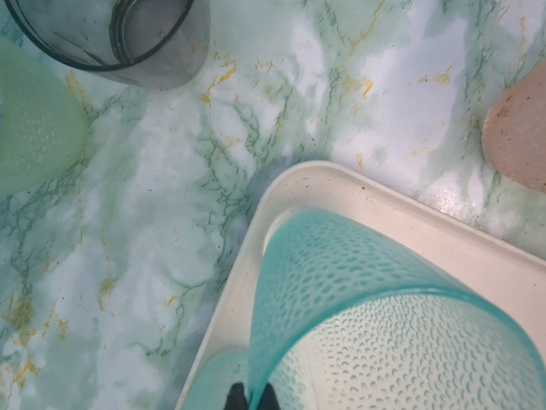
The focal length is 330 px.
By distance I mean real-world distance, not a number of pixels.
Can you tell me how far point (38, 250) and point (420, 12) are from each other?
258 mm

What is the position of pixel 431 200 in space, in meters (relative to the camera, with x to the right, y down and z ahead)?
(0.090, -0.002, 0.203)

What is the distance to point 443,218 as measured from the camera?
204 millimetres

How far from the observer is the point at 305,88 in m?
0.19

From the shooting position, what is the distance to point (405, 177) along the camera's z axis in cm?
20.2

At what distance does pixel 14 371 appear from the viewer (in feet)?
0.67

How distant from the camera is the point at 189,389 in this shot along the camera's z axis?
19.8 centimetres

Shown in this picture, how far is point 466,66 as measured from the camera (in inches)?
7.77

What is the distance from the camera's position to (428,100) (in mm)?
198

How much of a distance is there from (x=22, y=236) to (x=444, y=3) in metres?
0.28

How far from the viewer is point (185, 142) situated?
0.19 meters

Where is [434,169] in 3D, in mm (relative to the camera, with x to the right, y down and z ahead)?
(92, -19, 203)

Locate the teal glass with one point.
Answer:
(396, 370)

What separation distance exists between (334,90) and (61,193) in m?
0.17

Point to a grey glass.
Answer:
(103, 2)

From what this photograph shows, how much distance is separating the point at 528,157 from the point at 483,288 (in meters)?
0.08
